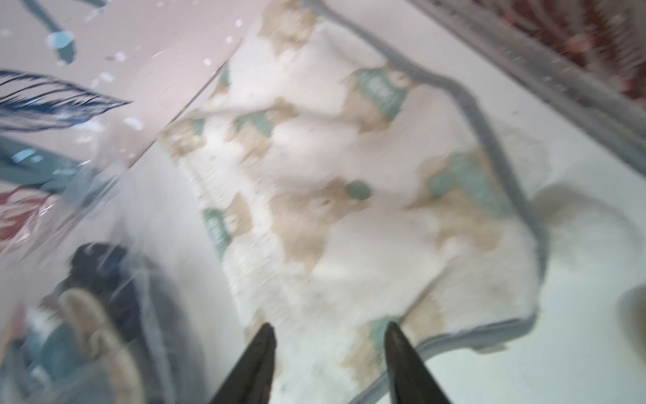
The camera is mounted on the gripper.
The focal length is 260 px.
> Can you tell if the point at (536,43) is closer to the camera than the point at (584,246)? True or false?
False.
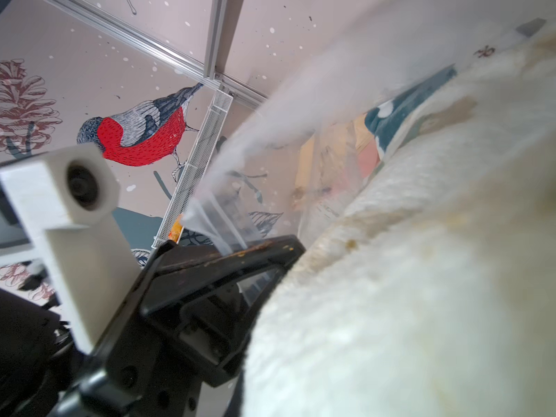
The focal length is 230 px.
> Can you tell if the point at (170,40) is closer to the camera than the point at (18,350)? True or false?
False.
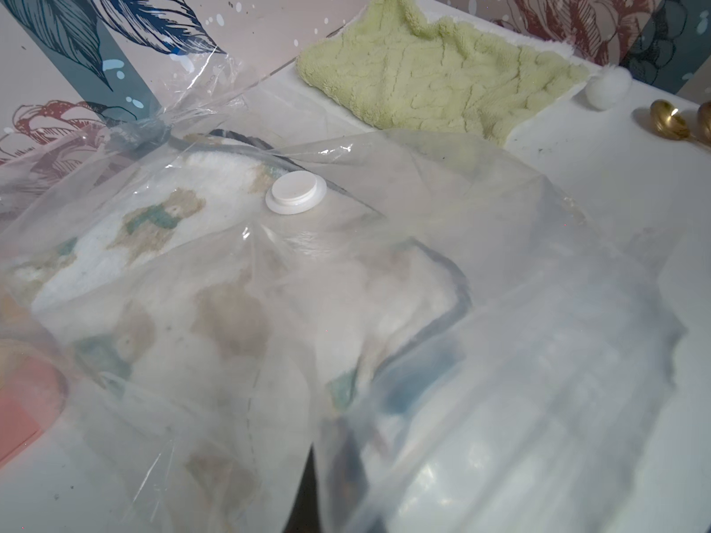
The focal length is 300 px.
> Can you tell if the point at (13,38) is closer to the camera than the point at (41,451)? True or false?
False.
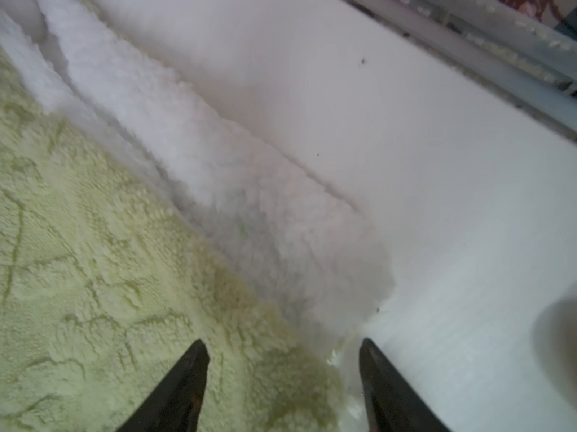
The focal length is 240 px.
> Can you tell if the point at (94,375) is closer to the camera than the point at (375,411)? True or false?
False.
